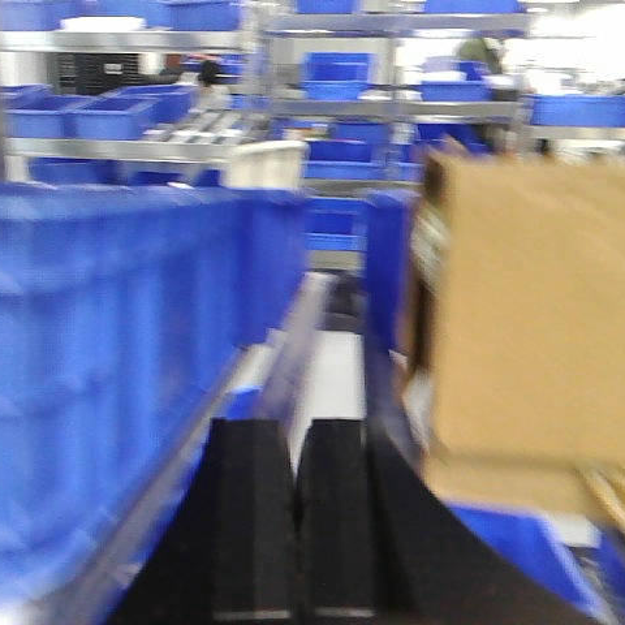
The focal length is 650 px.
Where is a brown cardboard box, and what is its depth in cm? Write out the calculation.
Pixel: (569, 313)
Endpoints: (572, 459), (576, 164)
Size in pixels = √((576 - 572)² + (459 - 164)²) = 295 px
Real size ≈ 14.9 cm
Distance from the camera = focal length × real size / size in pixels = 650 × 14.9 / 295 = 32.8 cm
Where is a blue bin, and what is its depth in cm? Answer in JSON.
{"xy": [60, 365], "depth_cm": 27.6}
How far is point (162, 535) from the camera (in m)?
0.084
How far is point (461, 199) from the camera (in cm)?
33.1
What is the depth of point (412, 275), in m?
0.366
